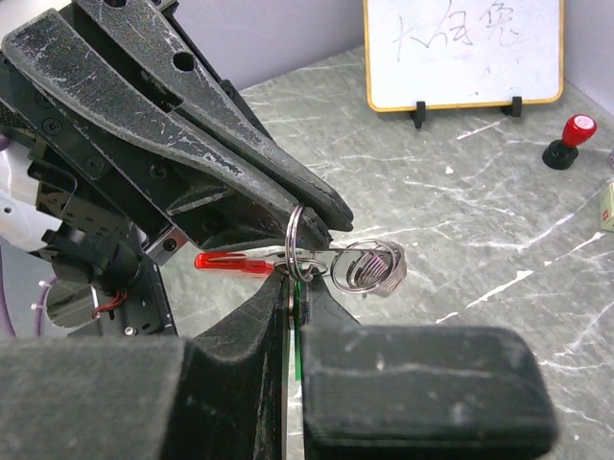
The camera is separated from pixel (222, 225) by 16 cm.
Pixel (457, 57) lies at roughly 58 cm from the camera.
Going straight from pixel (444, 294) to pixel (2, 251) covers 62 cm.
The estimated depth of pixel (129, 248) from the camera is 48 cm.
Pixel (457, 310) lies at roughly 45 cm from the camera.
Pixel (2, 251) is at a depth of 54 cm.
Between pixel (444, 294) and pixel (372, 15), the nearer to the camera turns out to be pixel (444, 294).
